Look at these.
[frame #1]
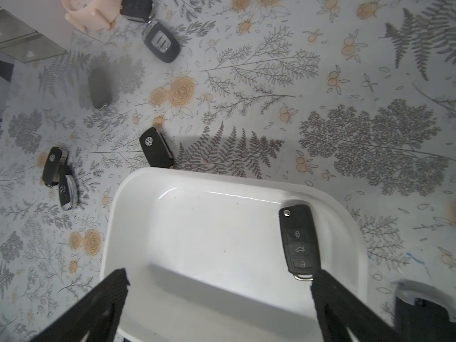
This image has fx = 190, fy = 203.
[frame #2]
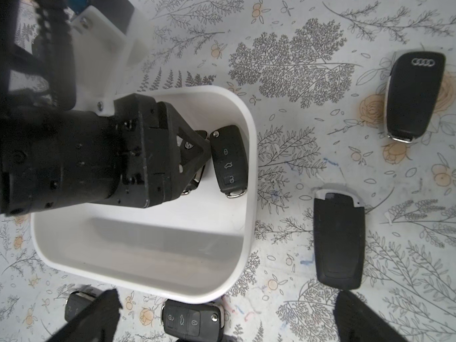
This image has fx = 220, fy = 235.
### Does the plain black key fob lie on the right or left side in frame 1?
left

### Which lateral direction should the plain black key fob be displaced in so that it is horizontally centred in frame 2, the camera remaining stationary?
left

